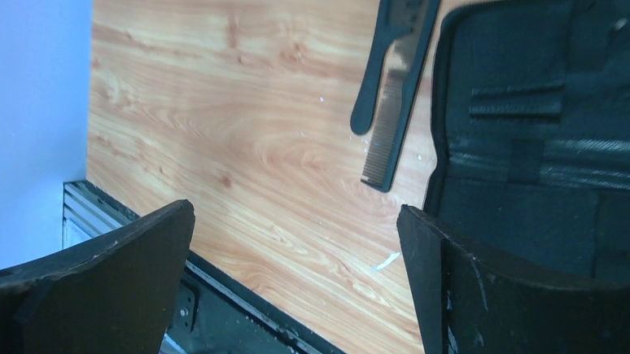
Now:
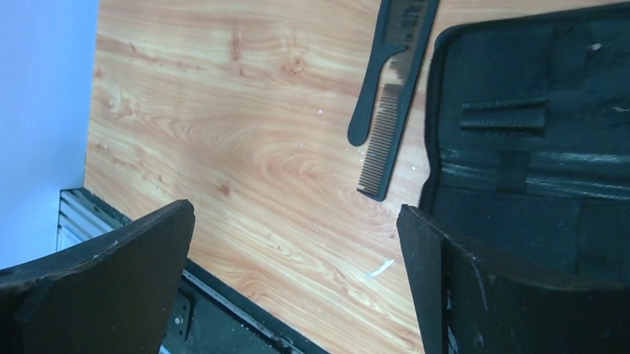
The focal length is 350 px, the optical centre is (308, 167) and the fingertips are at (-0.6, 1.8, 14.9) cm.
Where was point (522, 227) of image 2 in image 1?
[536, 220]
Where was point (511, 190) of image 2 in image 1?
[523, 180]
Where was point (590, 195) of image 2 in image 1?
[609, 186]
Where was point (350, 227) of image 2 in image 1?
[354, 219]
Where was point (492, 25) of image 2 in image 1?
[504, 3]
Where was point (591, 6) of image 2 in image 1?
out of view
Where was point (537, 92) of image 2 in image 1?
[553, 75]
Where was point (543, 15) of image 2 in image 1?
out of view
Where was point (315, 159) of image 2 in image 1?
[317, 148]
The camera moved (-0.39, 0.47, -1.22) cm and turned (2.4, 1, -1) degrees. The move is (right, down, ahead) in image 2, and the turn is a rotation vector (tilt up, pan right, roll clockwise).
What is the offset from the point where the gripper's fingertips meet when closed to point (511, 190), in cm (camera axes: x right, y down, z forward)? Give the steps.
Match in image 1: (523, 180)
Lens distortion: small
With the camera's turn undone = (523, 180) rotated by (-2.4, -1, 1) degrees = (515, 198)
Parallax in y = 198 - 190 = 8 px, too small to triangulate
Depth ≈ 25.1 cm
Right of the camera ≈ 14.7 cm
Down from the camera ≈ 1.6 cm
Offset = (right, down, depth) - fingertips = (14.7, 1.6, 25.1) - (-0.6, 1.8, 14.9) = (15.3, -0.2, 10.2) cm
Would closing now pinch that exact spot? no
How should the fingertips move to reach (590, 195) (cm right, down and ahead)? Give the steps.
Match in image 1: (609, 186)
Lens distortion: small, but the shift is too small to rely on once the turn is undone
Depth ≈ 22.6 cm
Right of the camera ≈ 18.5 cm
Down from the camera ≈ 1.9 cm
Offset = (right, down, depth) - fingertips = (18.5, 1.9, 22.6) - (-0.6, 1.8, 14.9) = (19.1, 0.1, 7.7) cm
Would closing now pinch that exact spot? no
